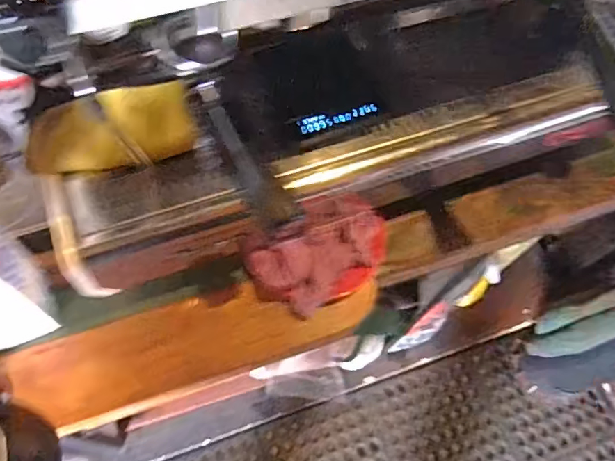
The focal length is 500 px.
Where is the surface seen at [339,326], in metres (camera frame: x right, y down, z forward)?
(0.033, 0.105, 0.567)

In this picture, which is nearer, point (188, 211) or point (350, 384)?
point (188, 211)

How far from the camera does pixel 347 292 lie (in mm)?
552

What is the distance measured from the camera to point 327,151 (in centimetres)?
47.6

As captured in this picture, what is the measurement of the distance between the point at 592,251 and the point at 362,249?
1046mm

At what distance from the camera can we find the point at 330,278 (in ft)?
1.753

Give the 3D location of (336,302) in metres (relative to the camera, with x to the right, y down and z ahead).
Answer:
(0.029, 0.076, 0.550)

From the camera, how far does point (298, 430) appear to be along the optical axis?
1.320 meters

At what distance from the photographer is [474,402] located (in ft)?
4.694

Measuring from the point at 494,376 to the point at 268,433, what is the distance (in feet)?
2.075

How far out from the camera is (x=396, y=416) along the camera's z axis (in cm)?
137.5

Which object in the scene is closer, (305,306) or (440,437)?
(305,306)

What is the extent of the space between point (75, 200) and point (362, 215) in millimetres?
291

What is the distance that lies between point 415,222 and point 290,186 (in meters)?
0.208

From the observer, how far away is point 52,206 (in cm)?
41.8

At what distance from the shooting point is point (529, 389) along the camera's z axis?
1.426 meters

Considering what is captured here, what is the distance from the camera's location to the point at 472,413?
1.399 m

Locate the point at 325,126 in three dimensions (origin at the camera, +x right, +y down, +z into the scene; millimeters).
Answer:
(16, -99, 472)

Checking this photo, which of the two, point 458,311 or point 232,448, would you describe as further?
point 458,311

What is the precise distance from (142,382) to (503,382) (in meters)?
1.176

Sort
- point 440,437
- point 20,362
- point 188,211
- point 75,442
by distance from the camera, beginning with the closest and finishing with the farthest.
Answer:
point 188,211 → point 20,362 → point 75,442 → point 440,437

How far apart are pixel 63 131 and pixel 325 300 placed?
0.305 metres

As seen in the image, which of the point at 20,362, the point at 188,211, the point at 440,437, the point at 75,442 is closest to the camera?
the point at 188,211
